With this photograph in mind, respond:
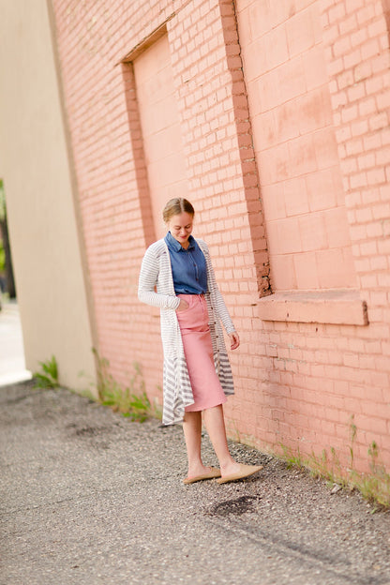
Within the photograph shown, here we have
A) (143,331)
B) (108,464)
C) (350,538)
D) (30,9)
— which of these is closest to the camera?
(350,538)

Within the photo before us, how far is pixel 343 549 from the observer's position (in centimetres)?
388

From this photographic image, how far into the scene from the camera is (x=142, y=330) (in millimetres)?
8031

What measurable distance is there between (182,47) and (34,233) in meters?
5.45

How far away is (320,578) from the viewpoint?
11.8 ft

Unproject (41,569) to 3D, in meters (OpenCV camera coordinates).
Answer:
(-0.84, 1.53, 4.25)

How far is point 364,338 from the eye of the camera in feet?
14.8

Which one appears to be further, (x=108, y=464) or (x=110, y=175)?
(x=110, y=175)

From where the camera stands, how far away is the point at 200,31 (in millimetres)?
5945

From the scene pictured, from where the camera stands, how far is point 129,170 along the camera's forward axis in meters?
7.77

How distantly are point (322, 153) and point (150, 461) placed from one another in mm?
2850

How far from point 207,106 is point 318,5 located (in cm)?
147

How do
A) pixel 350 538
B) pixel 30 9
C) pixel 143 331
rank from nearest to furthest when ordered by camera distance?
1. pixel 350 538
2. pixel 143 331
3. pixel 30 9

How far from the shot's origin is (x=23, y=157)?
36.1ft

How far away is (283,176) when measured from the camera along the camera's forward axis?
534 cm

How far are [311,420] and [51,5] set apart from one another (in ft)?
21.2

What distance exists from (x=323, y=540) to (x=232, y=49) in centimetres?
349

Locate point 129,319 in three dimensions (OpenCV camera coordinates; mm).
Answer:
(-704, 289, 8344)

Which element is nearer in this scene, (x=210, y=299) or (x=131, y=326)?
(x=210, y=299)

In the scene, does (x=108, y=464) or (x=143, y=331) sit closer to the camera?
(x=108, y=464)

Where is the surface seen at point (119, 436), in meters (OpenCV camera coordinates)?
(-0.71, 1.36, 7.31)

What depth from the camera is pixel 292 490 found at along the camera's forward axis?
4.89 metres

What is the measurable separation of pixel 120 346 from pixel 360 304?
468 cm
